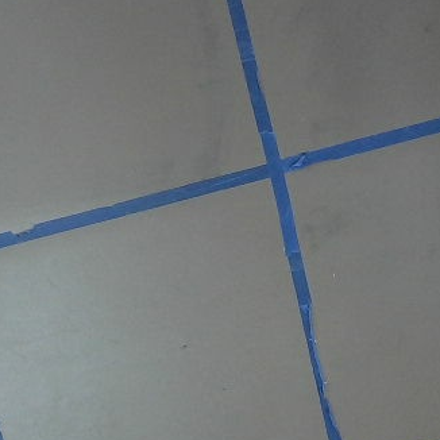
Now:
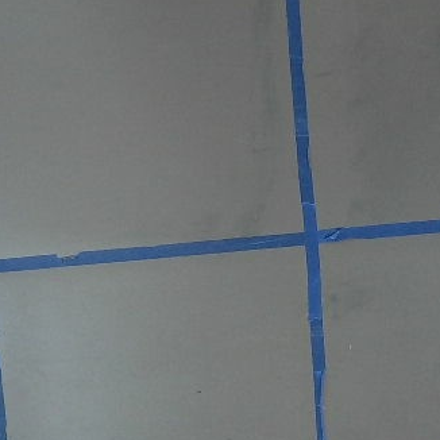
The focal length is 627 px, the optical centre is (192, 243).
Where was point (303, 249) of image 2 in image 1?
[268, 181]
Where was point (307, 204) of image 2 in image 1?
[265, 133]
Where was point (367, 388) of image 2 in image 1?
[358, 314]
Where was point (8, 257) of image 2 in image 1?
out of view
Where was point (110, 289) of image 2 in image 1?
[73, 258]
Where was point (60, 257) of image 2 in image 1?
[15, 233]
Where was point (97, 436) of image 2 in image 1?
[89, 408]
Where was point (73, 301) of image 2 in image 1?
[38, 276]
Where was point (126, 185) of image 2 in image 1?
[70, 146]
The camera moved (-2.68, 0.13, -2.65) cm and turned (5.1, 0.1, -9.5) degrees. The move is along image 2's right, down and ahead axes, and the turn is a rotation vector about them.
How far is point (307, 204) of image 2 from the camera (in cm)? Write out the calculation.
Match in image 1: (265, 133)
Lens distortion: small
Without the rotation = (265, 133) rotated by (-5.1, -0.1, 9.5) degrees = (276, 203)
Disparity in x = 276 - 307 = -31 px
Pixels from centre = 276 - 192 = 84 px
Depth = (focal length · move right - pixels from centre · move ahead) / disparity = (627 · (-2.68) - 84 · (-2.65)) / (-31) = (-1680.36 - (-222.6)) / (-31) = -1457.76 / (-31) = 47.0 cm
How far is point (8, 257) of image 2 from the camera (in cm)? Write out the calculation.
Match in image 1: out of view, so can't triangulate
Estimated depth ≈ 46.3 cm
